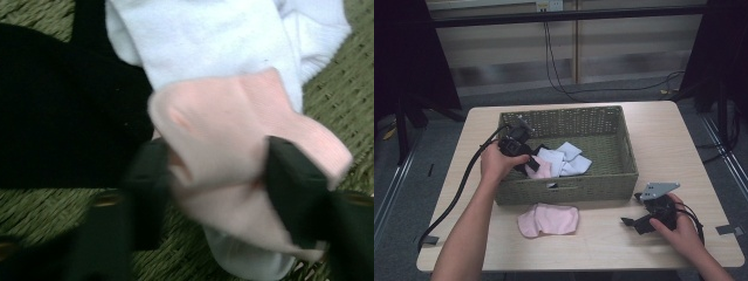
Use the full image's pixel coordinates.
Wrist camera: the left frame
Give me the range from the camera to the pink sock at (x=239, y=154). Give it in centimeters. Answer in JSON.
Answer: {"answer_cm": 9.6}
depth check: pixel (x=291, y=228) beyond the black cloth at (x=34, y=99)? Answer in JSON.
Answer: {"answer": false}
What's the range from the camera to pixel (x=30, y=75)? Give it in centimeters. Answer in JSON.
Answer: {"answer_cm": 12.4}
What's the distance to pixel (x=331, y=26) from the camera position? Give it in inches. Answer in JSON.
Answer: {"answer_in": 6.2}
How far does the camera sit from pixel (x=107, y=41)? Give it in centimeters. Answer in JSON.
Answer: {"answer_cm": 13.8}
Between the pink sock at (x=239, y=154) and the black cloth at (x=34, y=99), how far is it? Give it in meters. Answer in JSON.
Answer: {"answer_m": 0.103}
